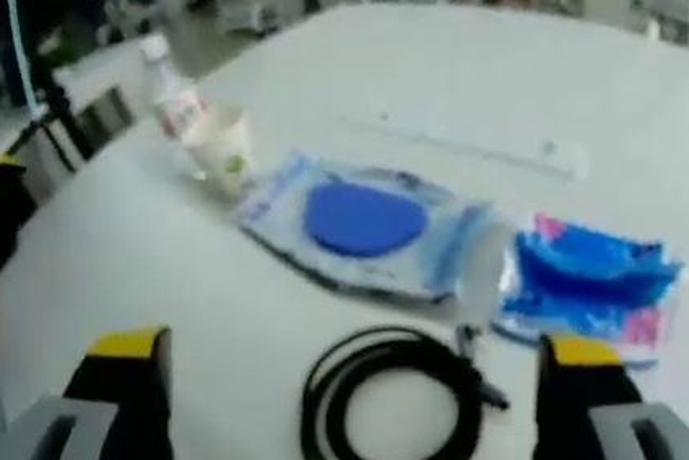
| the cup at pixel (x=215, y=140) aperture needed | 5.6 cm |
